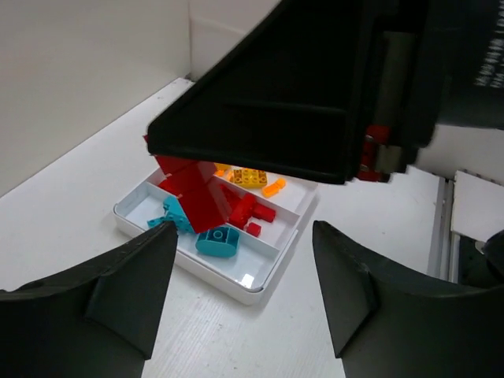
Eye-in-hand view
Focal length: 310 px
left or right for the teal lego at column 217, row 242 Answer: Left.
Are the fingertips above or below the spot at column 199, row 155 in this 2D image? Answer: Below.
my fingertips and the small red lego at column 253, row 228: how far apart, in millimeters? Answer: 363 millimeters.
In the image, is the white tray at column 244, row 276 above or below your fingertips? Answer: Below.
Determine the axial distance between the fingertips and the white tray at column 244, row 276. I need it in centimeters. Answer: 11.5 centimeters.
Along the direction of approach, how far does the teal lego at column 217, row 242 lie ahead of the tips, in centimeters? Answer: 14.8 centimeters.
